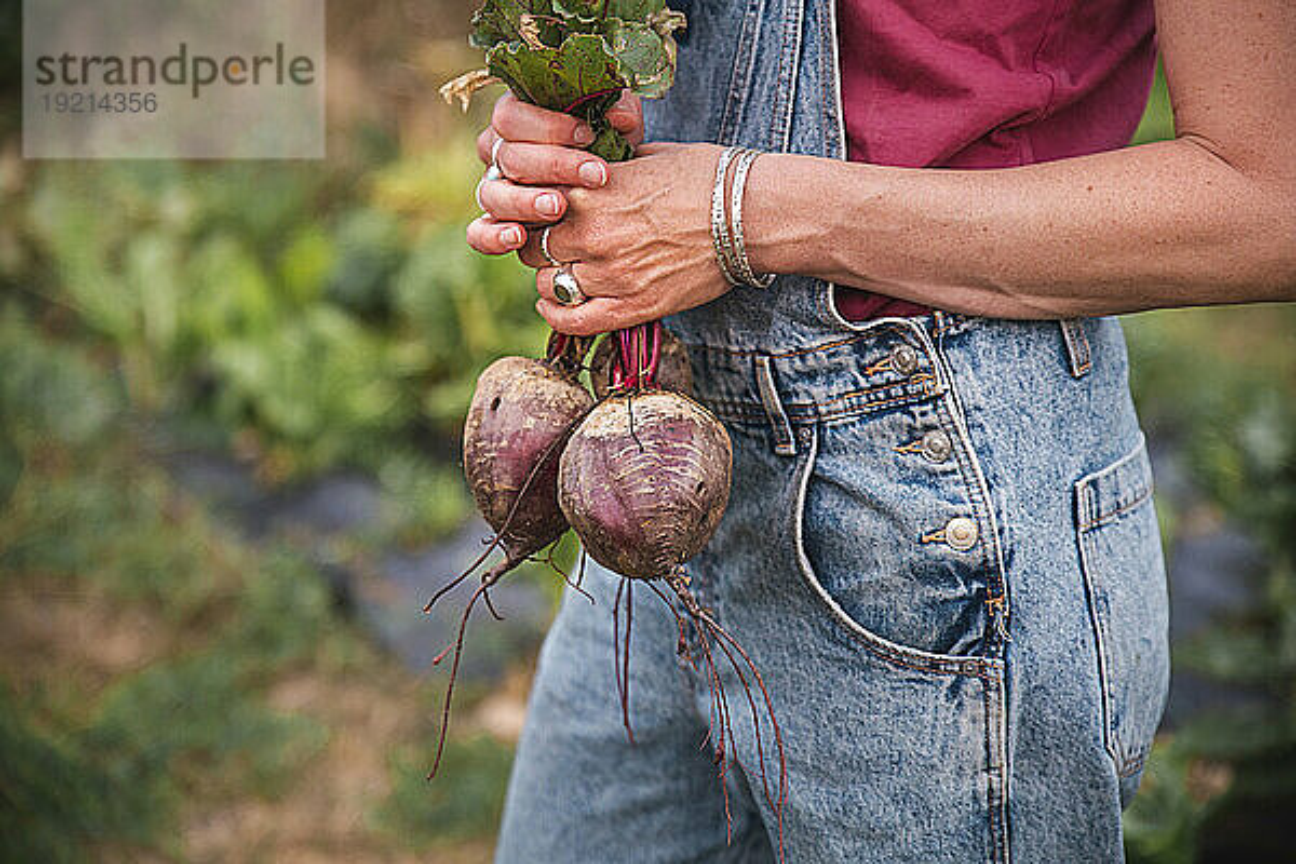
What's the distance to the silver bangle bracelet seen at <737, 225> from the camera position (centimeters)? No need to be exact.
Approximately 86 centimeters.
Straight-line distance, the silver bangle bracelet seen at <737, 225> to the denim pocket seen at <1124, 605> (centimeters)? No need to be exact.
Approximately 25 centimeters.
